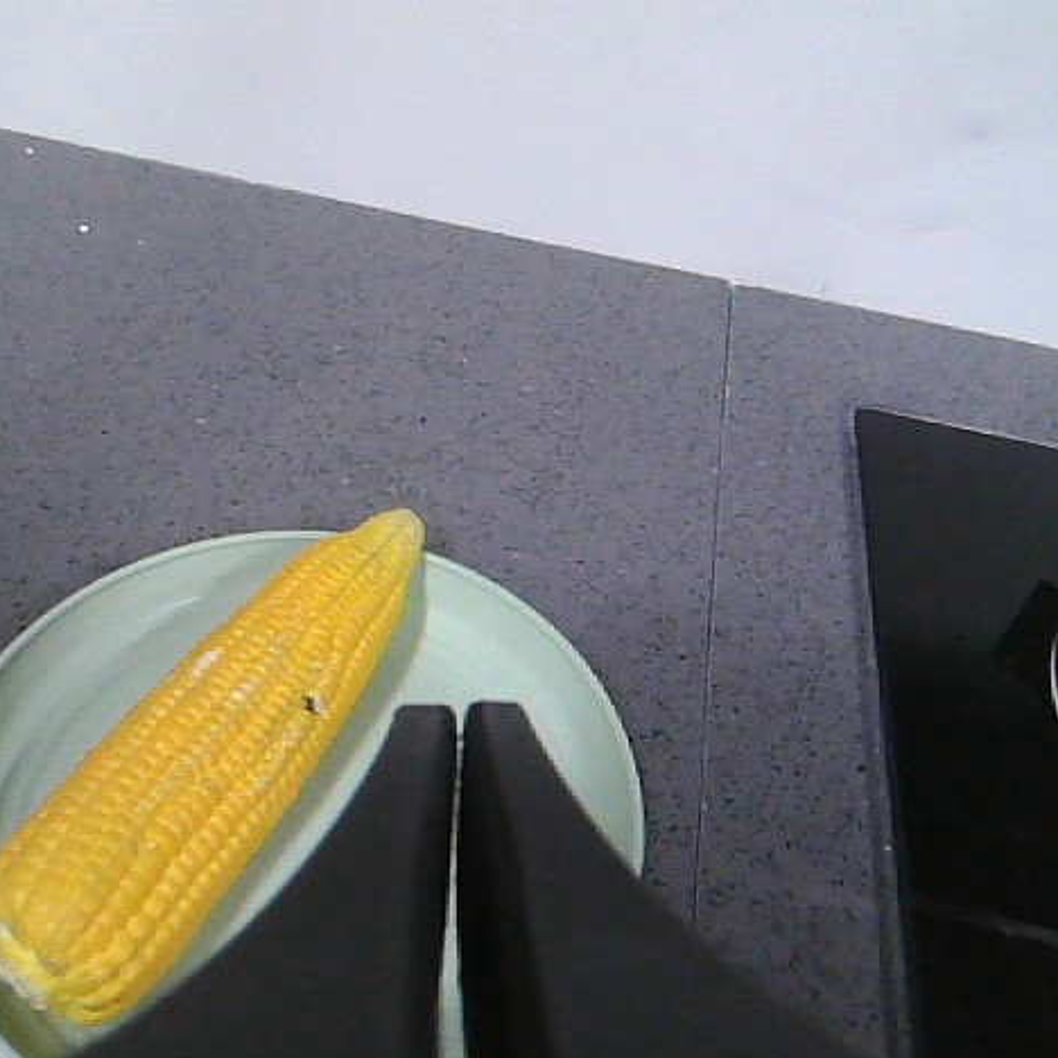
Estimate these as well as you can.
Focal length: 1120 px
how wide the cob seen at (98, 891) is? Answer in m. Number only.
0.048
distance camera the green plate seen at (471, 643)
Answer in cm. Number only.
37.6
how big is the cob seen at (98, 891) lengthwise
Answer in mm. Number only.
175
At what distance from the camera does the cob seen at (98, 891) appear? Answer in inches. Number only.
10.3
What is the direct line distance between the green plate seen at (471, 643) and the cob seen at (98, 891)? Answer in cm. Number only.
15.1
